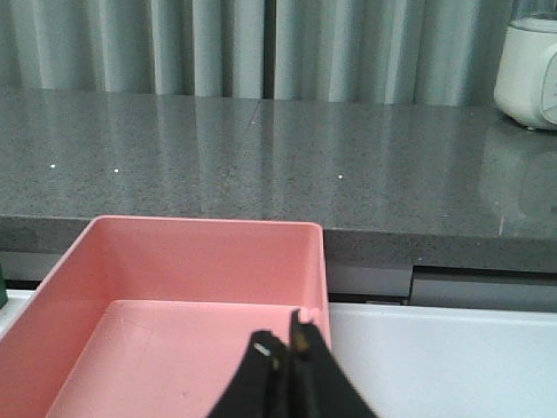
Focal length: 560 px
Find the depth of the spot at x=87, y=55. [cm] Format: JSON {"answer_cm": 124}
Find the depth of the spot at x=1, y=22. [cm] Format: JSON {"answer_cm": 121}
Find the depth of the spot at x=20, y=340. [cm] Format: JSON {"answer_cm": 43}
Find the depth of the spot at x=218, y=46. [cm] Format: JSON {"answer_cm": 119}
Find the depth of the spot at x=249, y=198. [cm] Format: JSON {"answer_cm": 68}
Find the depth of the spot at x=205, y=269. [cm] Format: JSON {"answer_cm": 61}
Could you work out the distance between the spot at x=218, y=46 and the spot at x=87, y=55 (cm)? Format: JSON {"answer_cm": 29}
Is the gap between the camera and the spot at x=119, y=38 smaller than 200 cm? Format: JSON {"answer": true}
